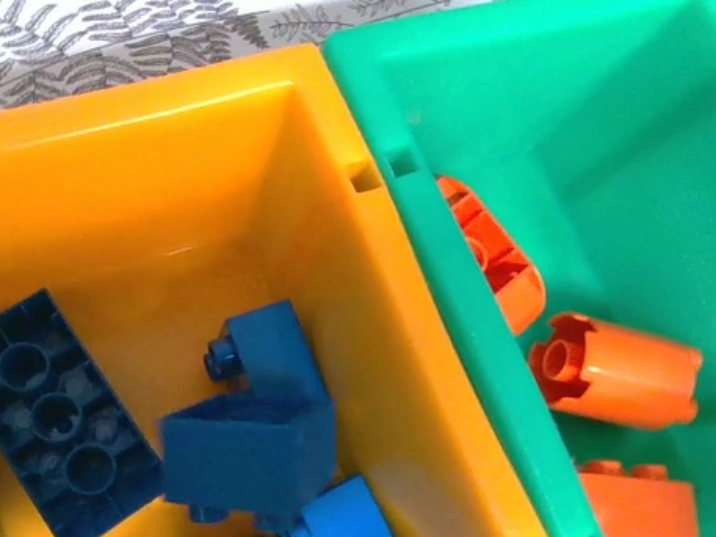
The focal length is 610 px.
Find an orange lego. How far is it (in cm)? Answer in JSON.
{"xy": [599, 370], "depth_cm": 18.3}
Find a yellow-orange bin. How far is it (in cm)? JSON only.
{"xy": [177, 202], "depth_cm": 16.1}
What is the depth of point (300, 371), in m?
0.16
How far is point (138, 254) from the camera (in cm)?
18.2
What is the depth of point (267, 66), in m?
0.13
